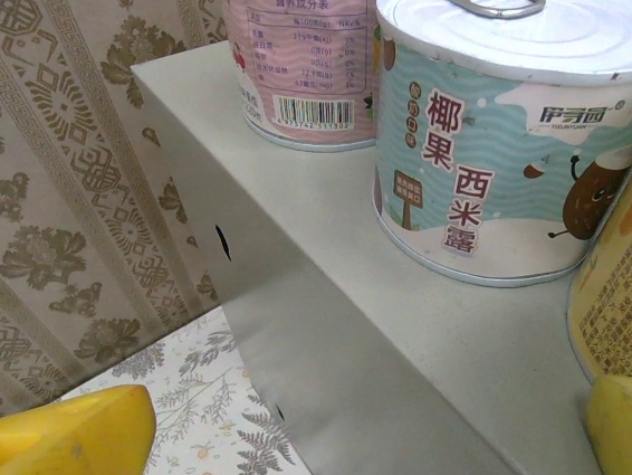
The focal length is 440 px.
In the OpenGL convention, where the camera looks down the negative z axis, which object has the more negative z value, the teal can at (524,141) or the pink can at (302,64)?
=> the pink can
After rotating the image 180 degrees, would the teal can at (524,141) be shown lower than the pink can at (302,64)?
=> no
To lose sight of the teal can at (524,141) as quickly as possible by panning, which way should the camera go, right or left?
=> left
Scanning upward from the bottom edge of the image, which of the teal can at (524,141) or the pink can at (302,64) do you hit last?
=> the pink can
